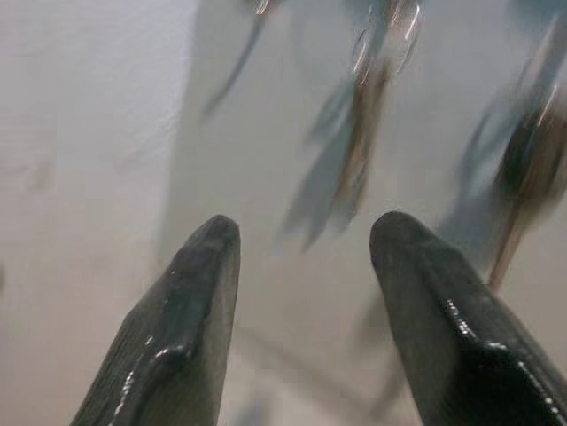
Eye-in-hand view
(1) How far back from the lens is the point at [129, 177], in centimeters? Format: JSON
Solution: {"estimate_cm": 25.1}
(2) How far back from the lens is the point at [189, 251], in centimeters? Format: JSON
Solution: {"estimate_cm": 7.5}
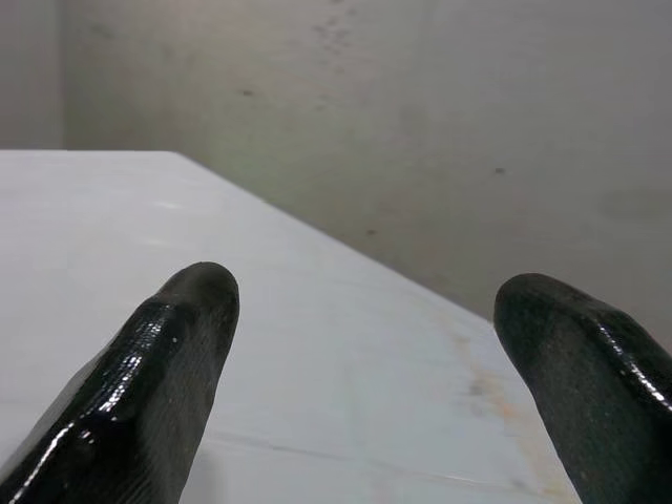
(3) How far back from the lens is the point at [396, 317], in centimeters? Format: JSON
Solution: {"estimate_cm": 40.2}
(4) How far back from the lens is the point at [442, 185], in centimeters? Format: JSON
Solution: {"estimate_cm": 80.6}
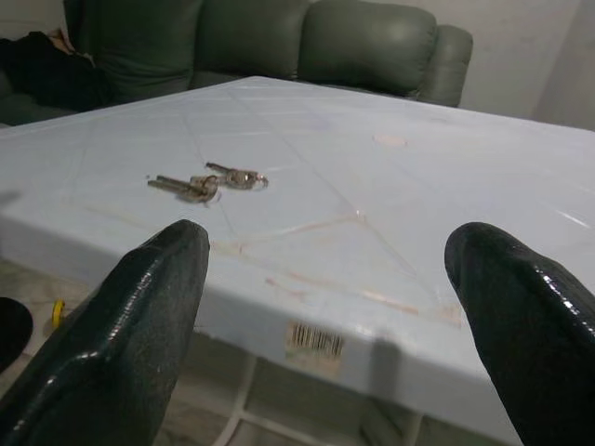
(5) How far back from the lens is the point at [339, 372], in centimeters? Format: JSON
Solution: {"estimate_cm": 19.6}
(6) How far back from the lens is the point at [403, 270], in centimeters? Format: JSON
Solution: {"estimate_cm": 24.7}
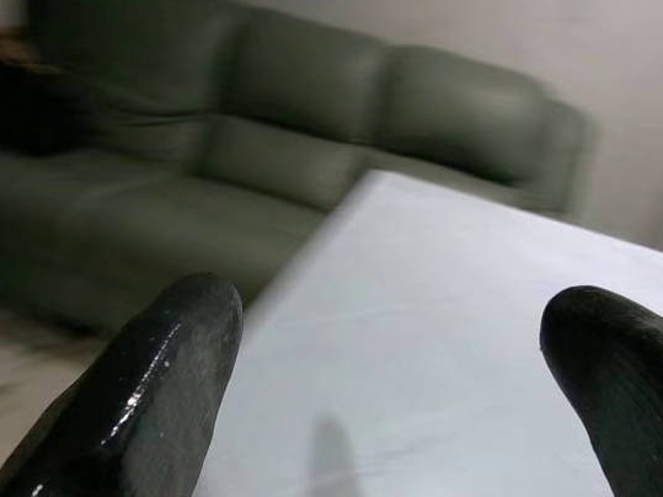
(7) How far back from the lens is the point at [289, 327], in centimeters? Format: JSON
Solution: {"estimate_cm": 32.6}
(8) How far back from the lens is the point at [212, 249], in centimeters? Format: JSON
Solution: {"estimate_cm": 102.0}
